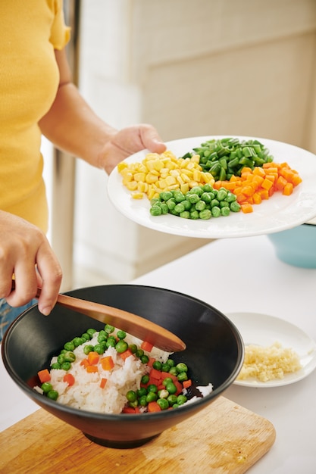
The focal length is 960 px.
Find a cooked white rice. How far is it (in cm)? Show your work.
Location: (91, 382)
Endpoints: (38, 391), (168, 356)
Size in pixels = sqrt((168 - 38)**2 + (391 - 356)**2) = 135 px
True size ~ 14.0 cm
Depth = focal length * true size / size in pixels = 960 * 14.0 / 135 = 99.6 cm
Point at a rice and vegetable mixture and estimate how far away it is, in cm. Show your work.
Location: (116, 375)
Endpoints: (39, 372), (211, 385)
Size in pixels = sqrt((211 - 39)**2 + (385 - 372)**2) = 172 px
True size ~ 18.4 cm
Depth = focal length * true size / size in pixels = 960 * 18.4 / 172 = 102.7 cm
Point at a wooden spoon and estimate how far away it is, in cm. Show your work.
Location: (123, 322)
Endpoints: (12, 282), (185, 347)
Size in pixels = sqrt((185 - 12)**2 + (347 - 282)**2) = 185 px
True size ~ 19.3 cm
Depth = focal length * true size / size in pixels = 960 * 19.3 / 185 = 100.2 cm
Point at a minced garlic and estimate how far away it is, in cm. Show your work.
Location: (268, 362)
Endpoints: (242, 366), (298, 359)
Size in pixels = sqrt((298 - 242)**2 + (366 - 359)**2) = 56 px
True size ~ 6.6 cm
Depth = focal length * true size / size in pixels = 960 * 6.6 / 56 = 113.1 cm
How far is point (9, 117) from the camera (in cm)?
123.2
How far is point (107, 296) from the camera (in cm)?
110.9
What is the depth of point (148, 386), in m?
1.028
